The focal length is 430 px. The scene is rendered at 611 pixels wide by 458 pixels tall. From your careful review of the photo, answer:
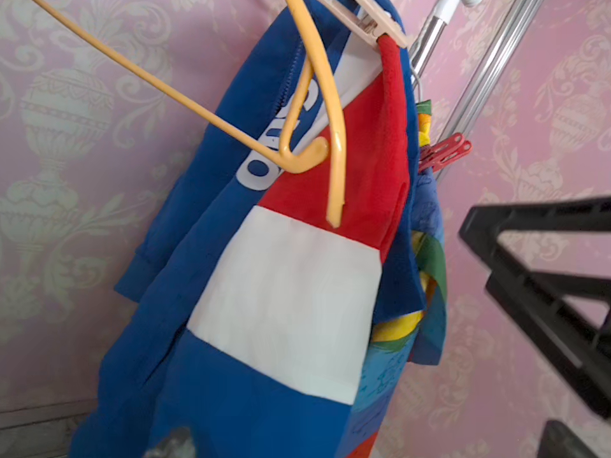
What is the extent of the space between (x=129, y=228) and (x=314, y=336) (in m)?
0.462

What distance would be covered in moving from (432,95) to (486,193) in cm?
20.2

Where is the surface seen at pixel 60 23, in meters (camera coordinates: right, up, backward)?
(-0.216, 0.177, -0.416)

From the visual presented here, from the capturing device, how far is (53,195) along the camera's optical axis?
21.01 inches

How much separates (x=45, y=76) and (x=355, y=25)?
13.65 inches

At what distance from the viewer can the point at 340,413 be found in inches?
7.71

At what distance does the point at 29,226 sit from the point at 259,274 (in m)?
0.429

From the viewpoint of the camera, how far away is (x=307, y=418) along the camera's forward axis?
0.682 ft

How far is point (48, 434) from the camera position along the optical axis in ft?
2.069

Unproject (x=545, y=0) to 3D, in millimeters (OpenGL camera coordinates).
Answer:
(446, 397, -713)

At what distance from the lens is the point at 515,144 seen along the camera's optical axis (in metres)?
0.733

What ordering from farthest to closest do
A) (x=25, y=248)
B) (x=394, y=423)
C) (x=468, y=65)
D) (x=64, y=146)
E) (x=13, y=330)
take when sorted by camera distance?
(x=394, y=423) > (x=468, y=65) > (x=13, y=330) > (x=25, y=248) > (x=64, y=146)

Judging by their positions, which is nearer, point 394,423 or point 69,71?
point 69,71

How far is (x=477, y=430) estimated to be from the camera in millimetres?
744

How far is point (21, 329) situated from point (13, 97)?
0.917 ft

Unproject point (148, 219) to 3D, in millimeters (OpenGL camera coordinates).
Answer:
(-201, 15, -607)

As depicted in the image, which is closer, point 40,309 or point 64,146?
point 64,146

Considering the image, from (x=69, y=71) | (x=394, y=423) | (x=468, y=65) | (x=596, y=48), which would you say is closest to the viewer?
(x=69, y=71)

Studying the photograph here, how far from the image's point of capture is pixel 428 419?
82.2cm

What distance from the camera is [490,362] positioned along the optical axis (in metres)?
0.738

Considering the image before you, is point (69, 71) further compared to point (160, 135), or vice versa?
point (160, 135)

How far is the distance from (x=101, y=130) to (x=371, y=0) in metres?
0.358

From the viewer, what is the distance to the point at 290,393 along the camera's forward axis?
0.715 feet
